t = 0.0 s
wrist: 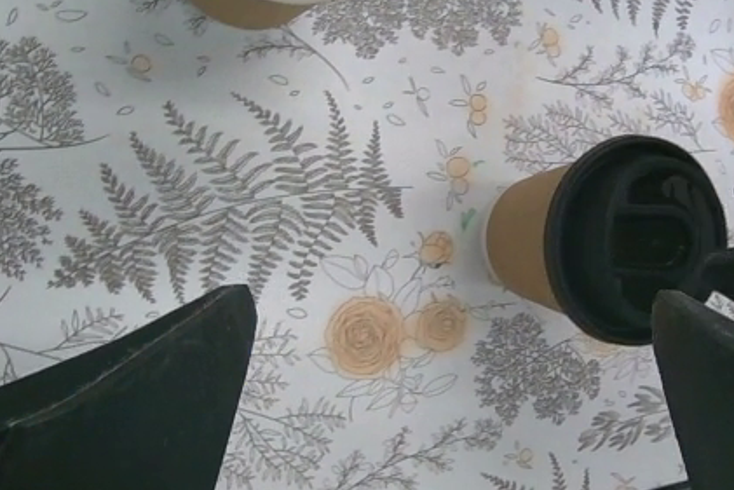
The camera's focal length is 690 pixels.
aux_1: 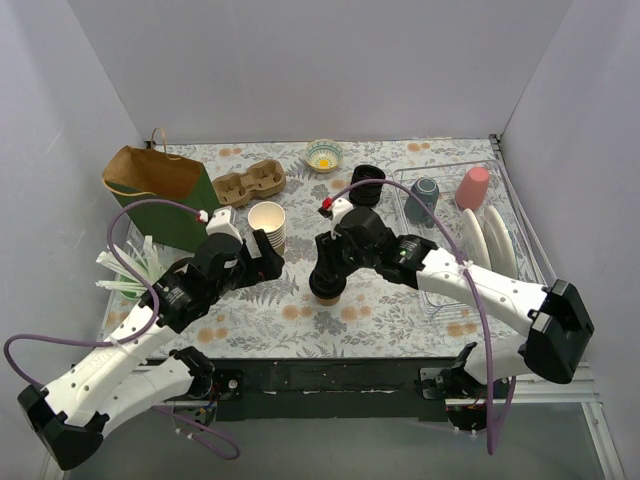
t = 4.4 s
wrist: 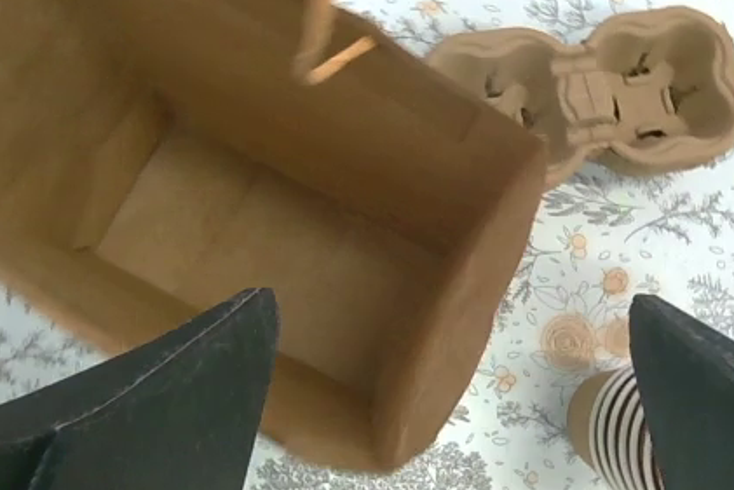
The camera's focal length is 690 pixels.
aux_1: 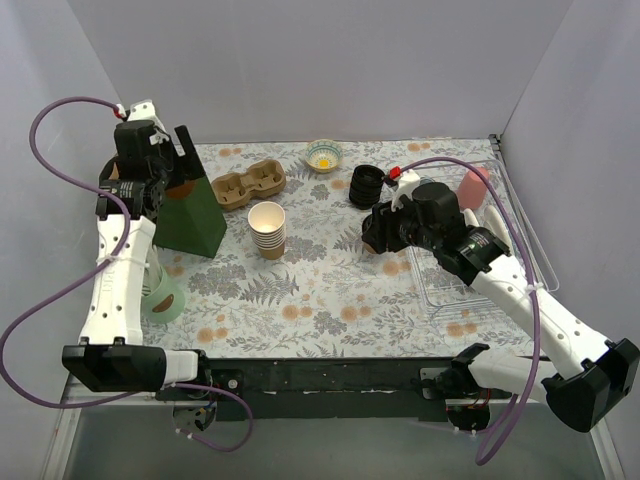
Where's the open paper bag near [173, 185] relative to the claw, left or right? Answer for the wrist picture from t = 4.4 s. Left.
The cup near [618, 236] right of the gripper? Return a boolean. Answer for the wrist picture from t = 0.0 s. True
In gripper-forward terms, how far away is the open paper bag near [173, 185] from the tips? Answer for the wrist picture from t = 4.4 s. 22.1 centimeters.
